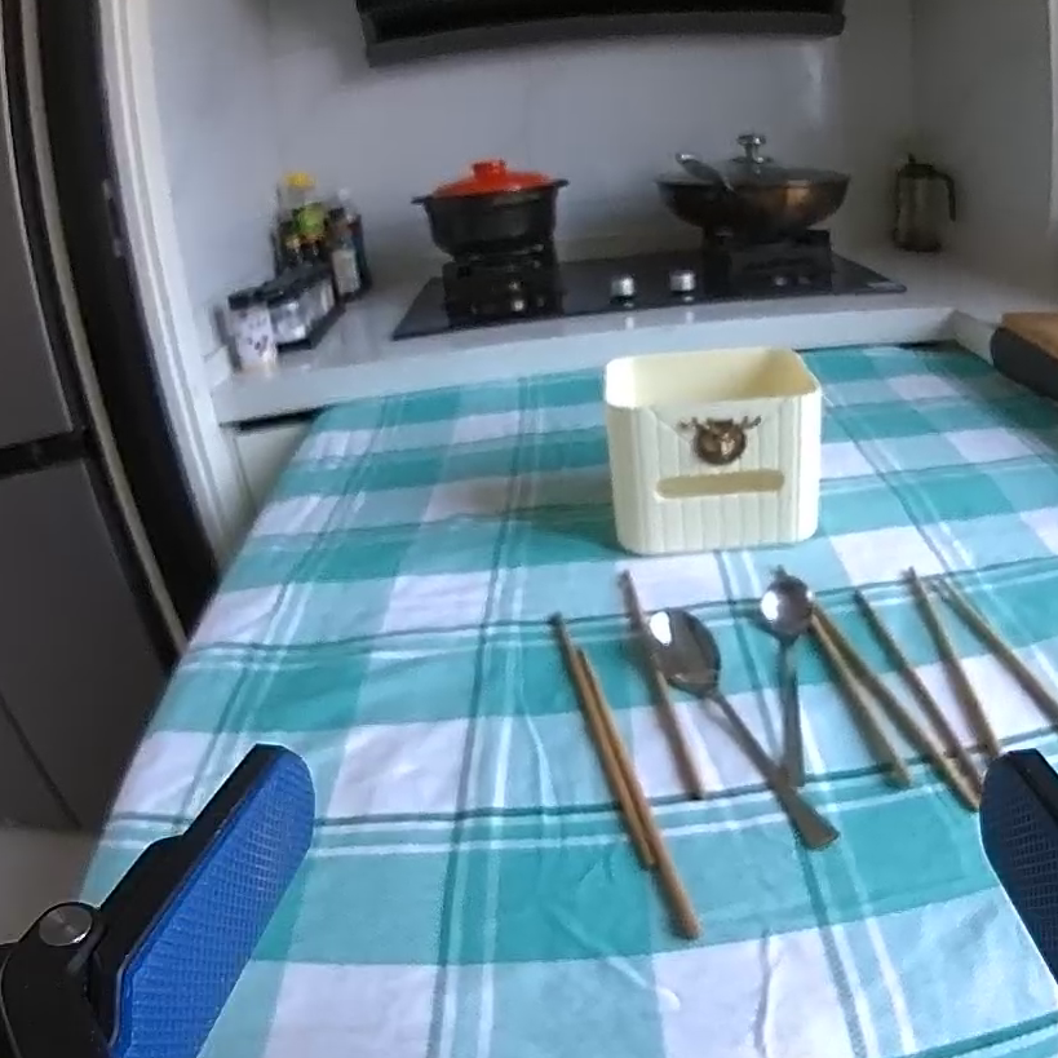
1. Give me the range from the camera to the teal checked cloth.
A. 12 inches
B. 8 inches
A.
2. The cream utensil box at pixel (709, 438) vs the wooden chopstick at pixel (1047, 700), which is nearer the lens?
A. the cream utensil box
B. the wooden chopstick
B.
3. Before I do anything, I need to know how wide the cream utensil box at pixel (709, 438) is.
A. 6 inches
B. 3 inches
A.
